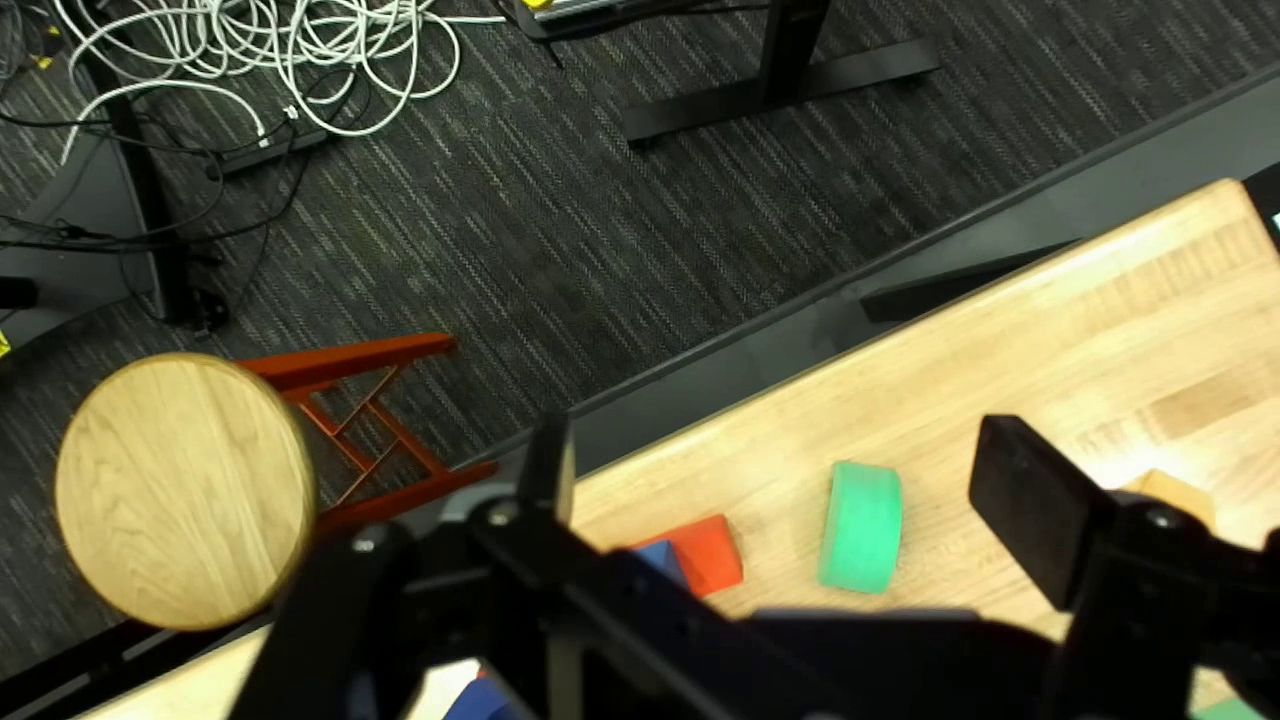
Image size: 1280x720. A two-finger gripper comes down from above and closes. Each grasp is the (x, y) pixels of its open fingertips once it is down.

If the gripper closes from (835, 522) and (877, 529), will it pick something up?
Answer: No

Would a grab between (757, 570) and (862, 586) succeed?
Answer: No

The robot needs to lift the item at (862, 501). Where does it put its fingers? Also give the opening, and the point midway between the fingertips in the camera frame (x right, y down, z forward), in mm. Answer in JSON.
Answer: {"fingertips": [[809, 517], [904, 534]], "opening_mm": 60, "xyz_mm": [138, 106, 468]}

